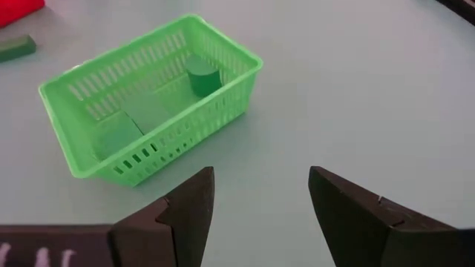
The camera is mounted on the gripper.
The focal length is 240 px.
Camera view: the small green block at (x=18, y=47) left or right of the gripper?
left

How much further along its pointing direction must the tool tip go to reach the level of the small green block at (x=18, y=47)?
0.228 m

